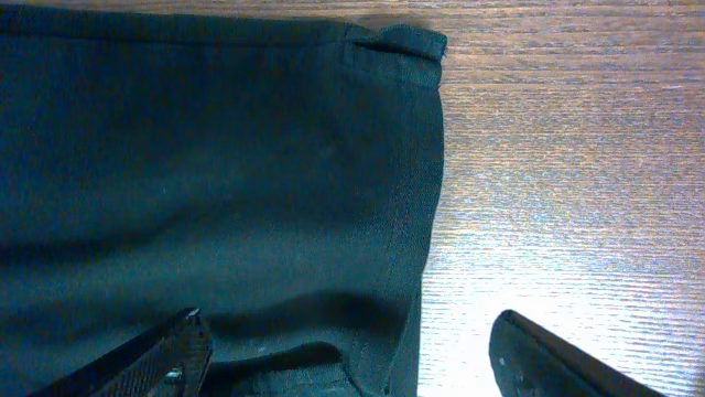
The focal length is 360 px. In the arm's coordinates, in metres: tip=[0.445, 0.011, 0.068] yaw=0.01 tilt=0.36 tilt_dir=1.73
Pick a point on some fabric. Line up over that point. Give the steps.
Fabric: pixel (221, 142)
Spot straight below the gripper: (358, 262)
Gap right in the picture ≈ -0.063 m
Gap up in the picture ≈ 0.055 m
Picture right, in the arm's axes = (cos(yaw), sin(yaw)) = (cos(0.01), sin(0.01)) = (1.000, 0.010)
Picture up, in the arm's axes = (-sin(yaw), cos(yaw)) = (-0.010, 1.000)
Move = gap right * picture right + gap up * picture up = -0.063 * (1.000, 0.010) + 0.055 * (-0.010, 1.000) = (-0.064, 0.054) m
New position = tip + move = (0.445, 0.011) + (-0.064, 0.054) = (0.381, 0.065) m
Length of the move = sqrt((-0.064)^2 + 0.054^2) = 0.084 m
Lined up to begin with (within 0.02 m)? 0.084 >= 0.02, so no
